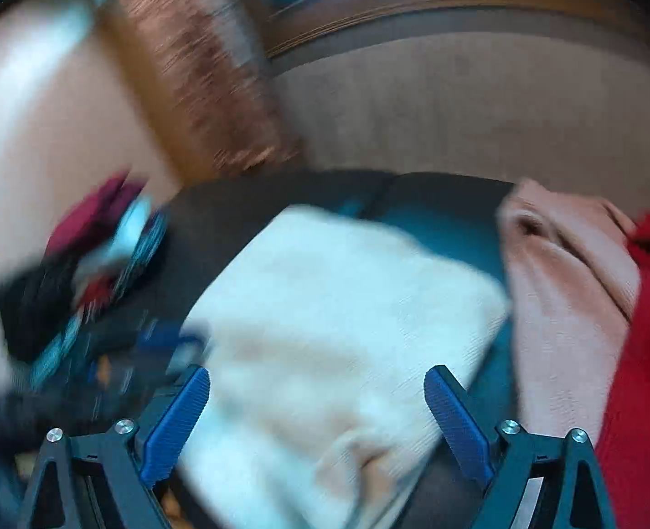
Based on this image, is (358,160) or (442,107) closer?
(442,107)

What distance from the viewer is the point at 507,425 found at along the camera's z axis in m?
0.06

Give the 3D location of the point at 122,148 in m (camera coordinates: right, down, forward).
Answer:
(-1.154, -0.690, 1.206)

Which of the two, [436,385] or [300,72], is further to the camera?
[300,72]

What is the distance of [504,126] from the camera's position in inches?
17.63

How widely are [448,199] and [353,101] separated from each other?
0.43 m

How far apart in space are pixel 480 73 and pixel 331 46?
36.1 centimetres

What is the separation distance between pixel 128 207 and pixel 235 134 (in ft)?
1.39

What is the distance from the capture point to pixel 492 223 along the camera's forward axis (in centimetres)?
32.8

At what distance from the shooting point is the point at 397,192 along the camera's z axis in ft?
1.44

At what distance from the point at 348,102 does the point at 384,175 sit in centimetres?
31.3

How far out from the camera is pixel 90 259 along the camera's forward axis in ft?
1.30

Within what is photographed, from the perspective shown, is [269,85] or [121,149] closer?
[269,85]

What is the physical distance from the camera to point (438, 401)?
0.314ft

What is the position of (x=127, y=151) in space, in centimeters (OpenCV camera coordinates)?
(-113.1, -67.6, 123.4)

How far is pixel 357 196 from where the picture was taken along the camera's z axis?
0.47 meters

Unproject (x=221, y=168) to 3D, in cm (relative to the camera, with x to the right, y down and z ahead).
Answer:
(-35.7, -34.0, 89.4)

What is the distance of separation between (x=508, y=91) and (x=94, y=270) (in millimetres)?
883

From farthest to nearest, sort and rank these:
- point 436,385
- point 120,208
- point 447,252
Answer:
point 120,208 > point 447,252 > point 436,385

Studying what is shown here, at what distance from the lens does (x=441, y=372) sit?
0.328 feet

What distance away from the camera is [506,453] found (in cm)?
5.1

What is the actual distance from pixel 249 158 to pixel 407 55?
0.55m

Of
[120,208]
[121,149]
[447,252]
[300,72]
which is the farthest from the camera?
[121,149]
